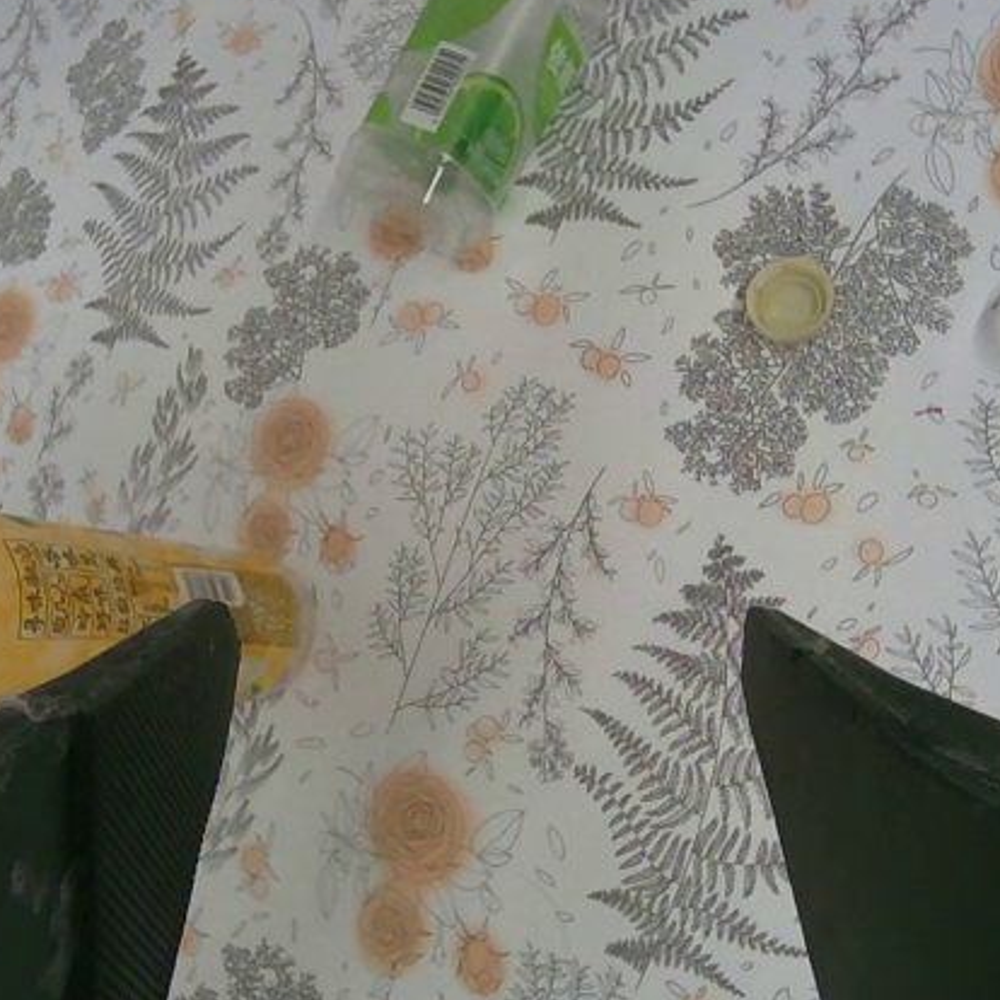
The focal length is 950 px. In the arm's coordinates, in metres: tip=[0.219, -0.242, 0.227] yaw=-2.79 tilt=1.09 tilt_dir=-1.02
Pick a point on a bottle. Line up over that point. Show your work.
Bottle: at (510, 25)
Going straight down, the gripper lands at: (702, 659)
Offset right in the image ≈ -0.052 m
Offset up in the image ≈ 0.234 m
Image right, in the arm's axes = (cos(yaw), sin(yaw)) = (cos(-2.79), sin(-2.79)) = (-0.939, -0.344)
Image up, in the arm's axes = (-sin(yaw), cos(yaw)) = (0.344, -0.939)
Move = offset right × image right + offset up × image up = -0.052 × (-0.939, -0.344) + 0.234 × (0.344, -0.939) = (0.129, -0.202) m
Goal = tip + move = (0.219, -0.242) + (0.129, -0.202) = (0.348, -0.444) m
Distance to move = √(0.129² + (-0.202)²) = 0.240 m
Lined up before the move (within 0.02 m)? 0.240 ≥ 0.02, so no
